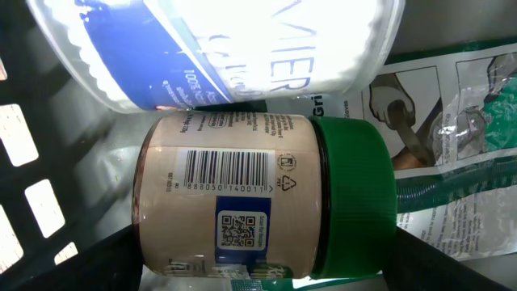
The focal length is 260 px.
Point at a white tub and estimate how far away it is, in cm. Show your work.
Pixel: (242, 44)
Opposite edges: (58, 56), (386, 56)
Span in pixels = 386 - 58 = 328 px
Actual span: about 8.9 cm
Distance from the camera = focal length * actual span / span in pixels = 260 * 8.9 / 328 = 7.1 cm
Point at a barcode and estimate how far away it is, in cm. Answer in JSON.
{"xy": [228, 168], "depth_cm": 8.1}
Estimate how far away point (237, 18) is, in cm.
6.3
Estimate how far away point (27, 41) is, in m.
0.116
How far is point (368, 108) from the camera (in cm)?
13.2
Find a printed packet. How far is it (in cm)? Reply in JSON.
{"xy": [452, 138], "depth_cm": 13.9}
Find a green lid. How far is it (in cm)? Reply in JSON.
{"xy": [355, 197], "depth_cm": 8.1}
